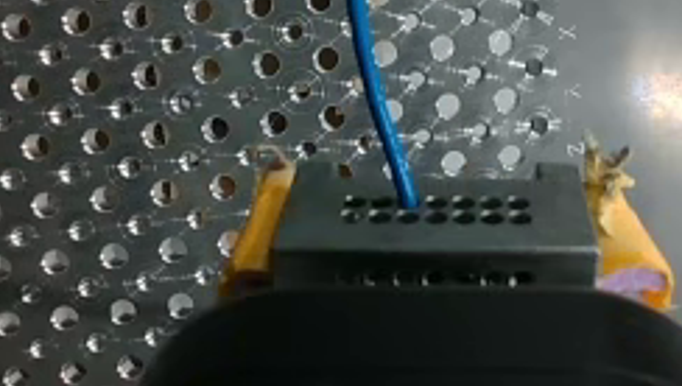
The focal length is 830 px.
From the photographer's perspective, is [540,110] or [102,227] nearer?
[540,110]

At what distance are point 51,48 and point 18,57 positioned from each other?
11mm

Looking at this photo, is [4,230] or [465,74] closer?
[465,74]

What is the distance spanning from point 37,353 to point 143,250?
54 mm

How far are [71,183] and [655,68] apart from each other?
205mm

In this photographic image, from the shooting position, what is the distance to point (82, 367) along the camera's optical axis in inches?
12.36

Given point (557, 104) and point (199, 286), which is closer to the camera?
point (557, 104)

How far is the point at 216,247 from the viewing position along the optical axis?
0.302m

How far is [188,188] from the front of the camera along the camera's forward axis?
29.9 centimetres

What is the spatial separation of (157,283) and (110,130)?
0.184ft

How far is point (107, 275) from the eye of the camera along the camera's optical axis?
30.7 cm

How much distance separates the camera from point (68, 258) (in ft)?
1.008

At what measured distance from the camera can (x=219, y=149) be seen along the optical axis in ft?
0.970

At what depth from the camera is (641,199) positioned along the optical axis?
286mm

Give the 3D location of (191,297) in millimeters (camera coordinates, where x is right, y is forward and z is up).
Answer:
(-52, 306, -37)

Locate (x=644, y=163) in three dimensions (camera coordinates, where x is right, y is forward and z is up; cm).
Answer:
(10.6, 28.3, 1.0)

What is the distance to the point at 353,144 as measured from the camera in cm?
29.2
